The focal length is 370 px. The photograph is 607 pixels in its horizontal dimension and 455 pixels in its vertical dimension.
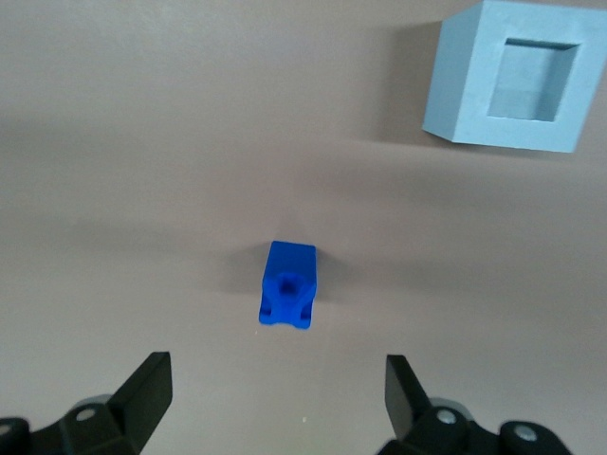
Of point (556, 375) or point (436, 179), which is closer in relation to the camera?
point (436, 179)

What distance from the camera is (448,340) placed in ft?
1.38

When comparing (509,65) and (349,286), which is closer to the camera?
(509,65)

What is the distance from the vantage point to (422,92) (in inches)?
12.74

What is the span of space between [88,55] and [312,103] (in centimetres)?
19.7

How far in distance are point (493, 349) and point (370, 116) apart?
0.31 m

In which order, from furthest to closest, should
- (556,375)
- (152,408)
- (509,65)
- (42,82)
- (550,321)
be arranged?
1. (556,375)
2. (550,321)
3. (42,82)
4. (509,65)
5. (152,408)

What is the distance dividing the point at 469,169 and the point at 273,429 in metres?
0.39

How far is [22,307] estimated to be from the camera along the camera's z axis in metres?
0.40

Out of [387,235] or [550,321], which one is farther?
[550,321]

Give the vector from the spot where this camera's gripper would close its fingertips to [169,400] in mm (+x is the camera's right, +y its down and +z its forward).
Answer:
(-43, 12, -17)

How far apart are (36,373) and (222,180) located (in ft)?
1.10

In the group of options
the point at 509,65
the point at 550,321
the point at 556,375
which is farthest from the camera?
the point at 556,375

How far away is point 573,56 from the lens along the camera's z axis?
0.803 ft

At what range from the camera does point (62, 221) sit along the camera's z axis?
1.197 feet

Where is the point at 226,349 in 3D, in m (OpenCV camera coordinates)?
(-0.095, 0.141, 0.423)

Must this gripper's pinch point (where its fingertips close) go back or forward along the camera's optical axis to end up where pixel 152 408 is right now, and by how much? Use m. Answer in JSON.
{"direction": "back", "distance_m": 0.031}

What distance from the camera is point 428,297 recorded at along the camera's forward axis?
39.9 cm

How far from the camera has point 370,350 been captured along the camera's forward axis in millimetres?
424

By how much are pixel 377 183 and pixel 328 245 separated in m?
0.08

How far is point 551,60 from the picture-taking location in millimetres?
254

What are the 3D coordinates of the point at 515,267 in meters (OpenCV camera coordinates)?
(0.221, 0.042, 0.387)

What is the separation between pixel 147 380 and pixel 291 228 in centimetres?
25.8

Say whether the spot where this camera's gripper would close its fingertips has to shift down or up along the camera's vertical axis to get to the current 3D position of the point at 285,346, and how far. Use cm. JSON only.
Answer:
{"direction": "down", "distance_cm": 8.4}

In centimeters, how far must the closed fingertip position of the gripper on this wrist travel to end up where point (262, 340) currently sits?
27.8

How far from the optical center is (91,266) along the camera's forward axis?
0.38m

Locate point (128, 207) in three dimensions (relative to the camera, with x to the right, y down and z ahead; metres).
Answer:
(-0.178, -0.021, 0.360)
